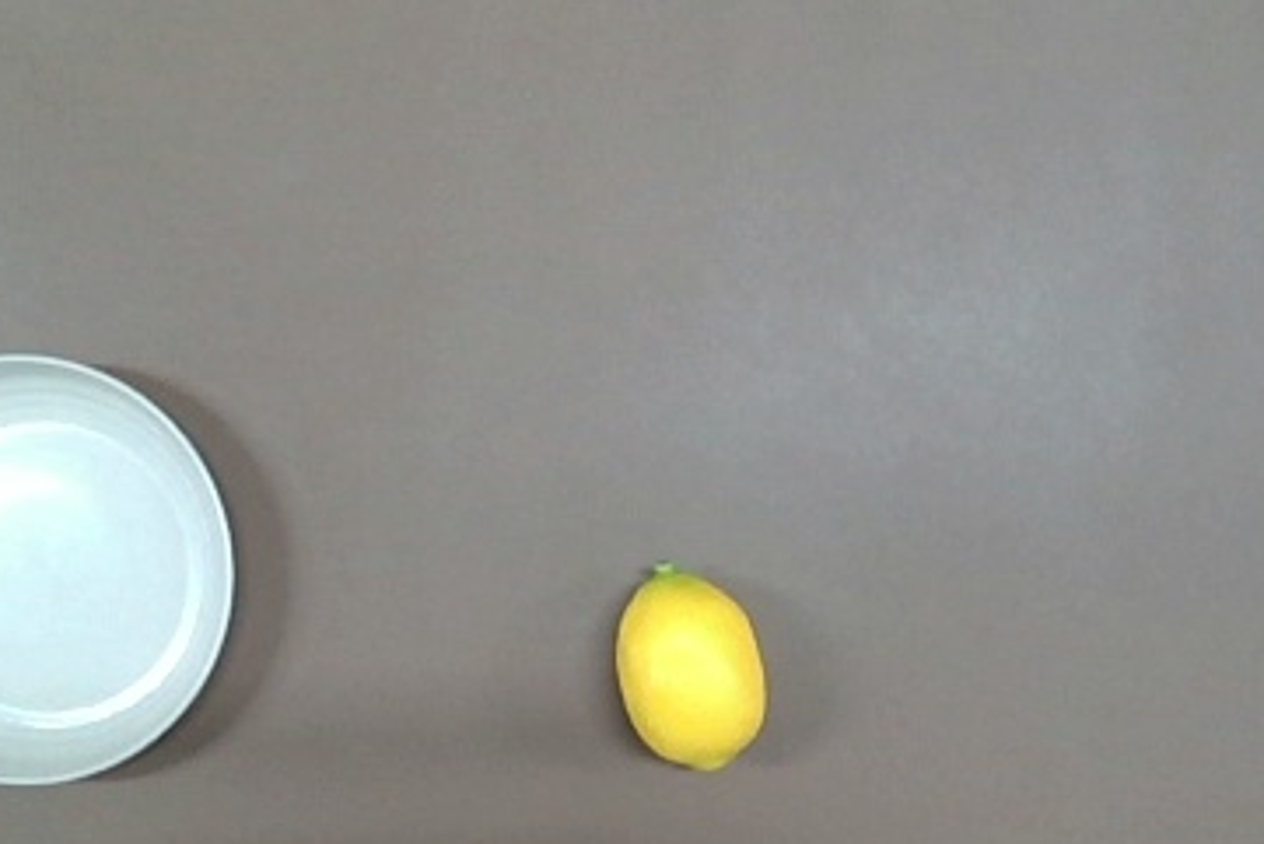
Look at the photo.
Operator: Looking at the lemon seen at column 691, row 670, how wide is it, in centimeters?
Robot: roughly 6.2 cm
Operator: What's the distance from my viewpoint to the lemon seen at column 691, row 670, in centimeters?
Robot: roughly 57.4 cm
